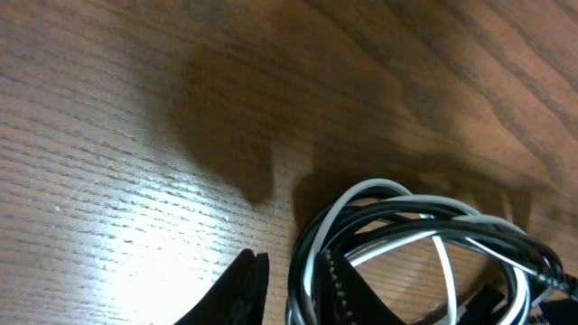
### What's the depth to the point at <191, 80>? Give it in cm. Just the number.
9.2

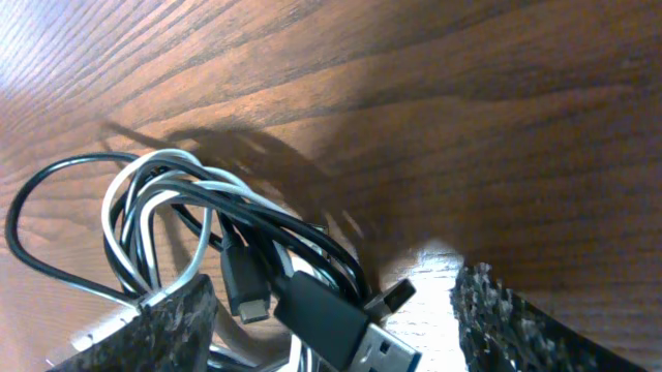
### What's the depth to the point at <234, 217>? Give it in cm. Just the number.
11.0

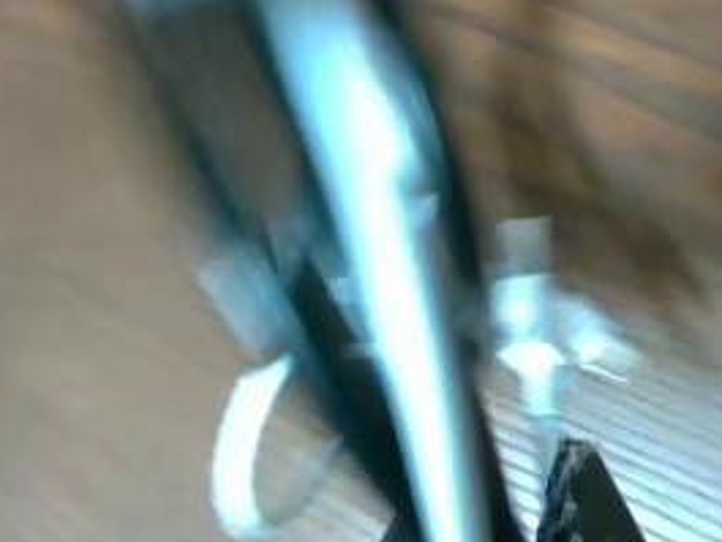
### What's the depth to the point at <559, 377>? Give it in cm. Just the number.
19.4

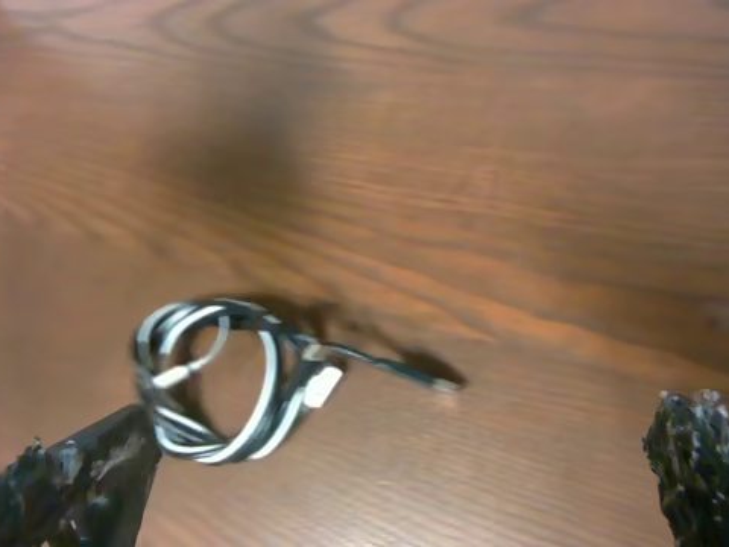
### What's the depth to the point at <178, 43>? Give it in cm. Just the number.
51.1

